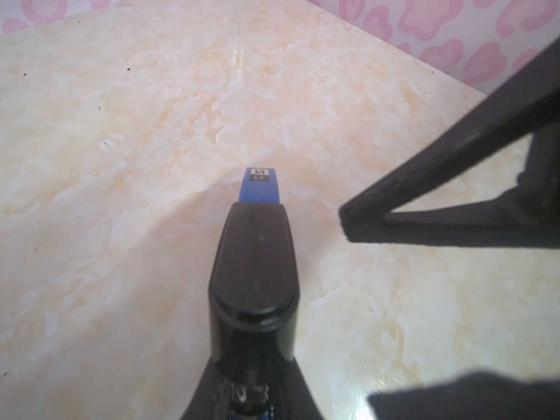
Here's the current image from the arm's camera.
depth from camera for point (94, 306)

Around 14.0 centimetres

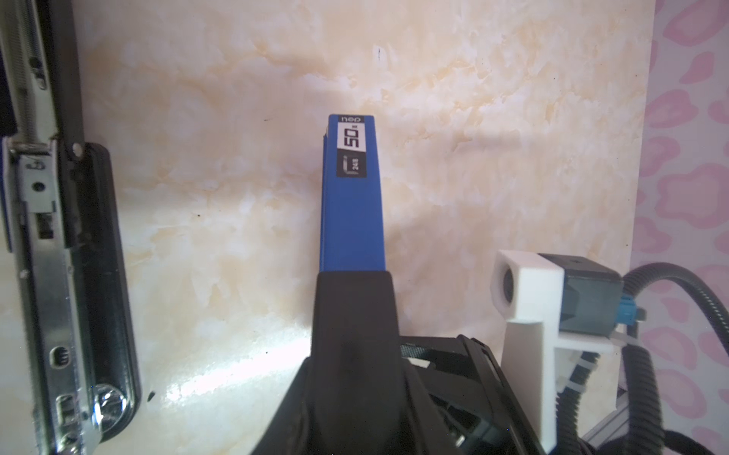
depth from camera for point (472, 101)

Around 23.9 centimetres

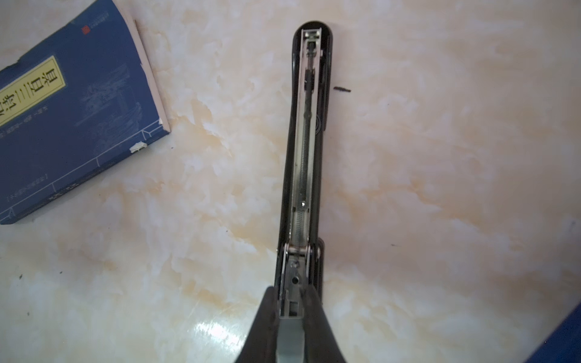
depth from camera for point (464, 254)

Around 12.8 centimetres

